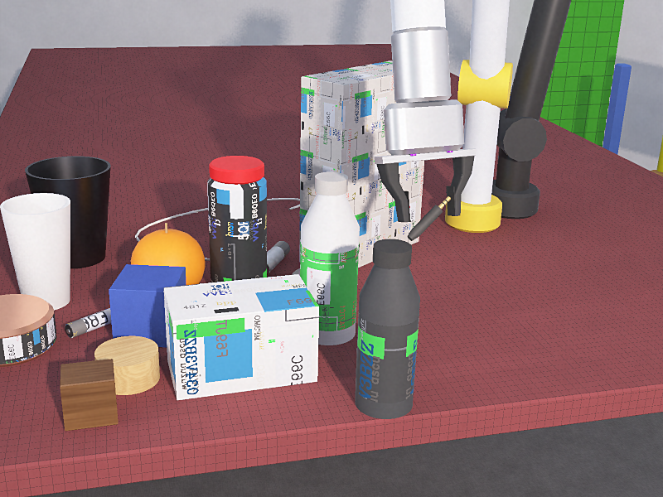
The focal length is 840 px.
Operator: How far is the bottle located at (x=331, y=258) from where the picture was taken (millimeters)?
Robot: Estimated at 759 mm.
Operator: Give me the depth of the jar located at (x=237, y=219). (Unit: millimeters)
Robot: It's 844 mm away.
Operator: which one closer to camera, the block located at (x=142, y=301) or pixel (x=399, y=145)?
Robot: Going with pixel (x=399, y=145).
Operator: How much distance lies between the block located at (x=142, y=301) and the bottle located at (x=331, y=258), point to point (millimeters)?
Robot: Roughly 176 mm in a straight line.
Operator: Pixel (x=399, y=324) or pixel (x=581, y=51): which one is farther away from the camera?
Robot: It would be pixel (x=581, y=51).
Operator: what is distance of pixel (x=545, y=188) to the camera
(Unit: millimeters)
Robot: I'd estimate 1260 mm.
